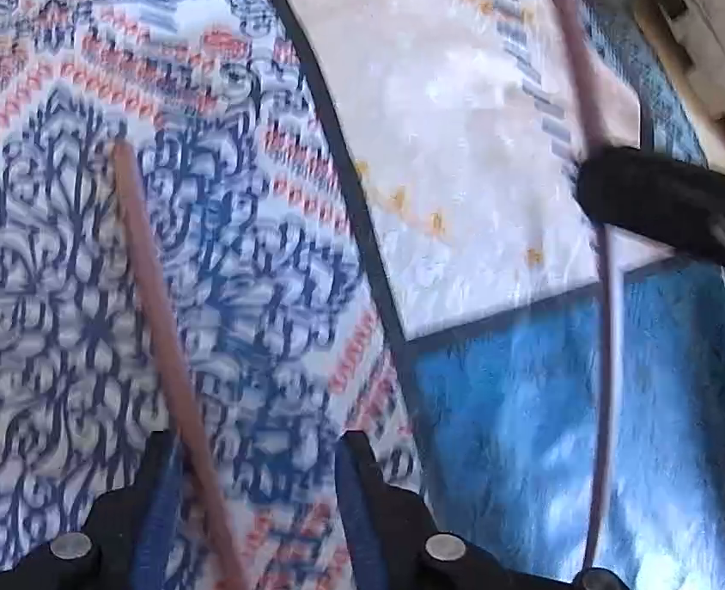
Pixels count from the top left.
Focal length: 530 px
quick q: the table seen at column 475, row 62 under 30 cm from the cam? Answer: Yes.
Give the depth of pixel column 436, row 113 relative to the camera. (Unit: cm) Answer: Roughly 17.6 cm.
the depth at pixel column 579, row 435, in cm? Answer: Roughly 16.8 cm.
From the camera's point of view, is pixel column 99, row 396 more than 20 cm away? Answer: No.
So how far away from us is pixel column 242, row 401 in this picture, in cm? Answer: Roughly 12.8 cm.
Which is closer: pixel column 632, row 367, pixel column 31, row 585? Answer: Pixel column 31, row 585.
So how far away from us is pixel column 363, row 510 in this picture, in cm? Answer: Roughly 8.8 cm.
